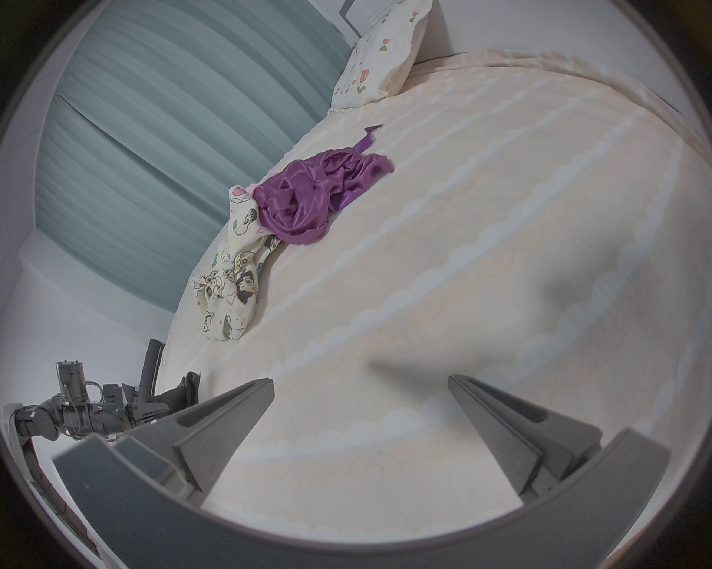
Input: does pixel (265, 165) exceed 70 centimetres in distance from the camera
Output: Yes.
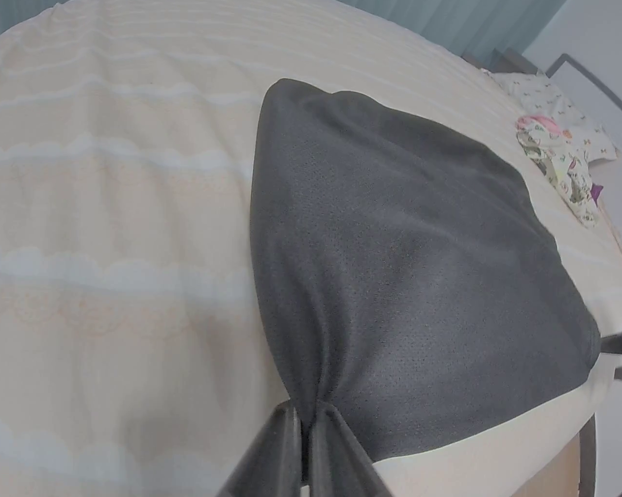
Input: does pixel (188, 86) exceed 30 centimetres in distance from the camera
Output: No.
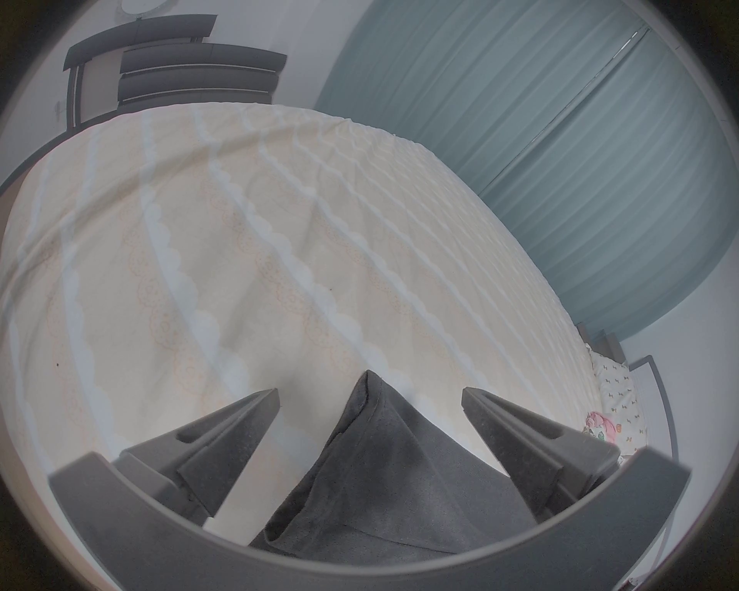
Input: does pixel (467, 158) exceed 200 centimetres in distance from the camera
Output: No.
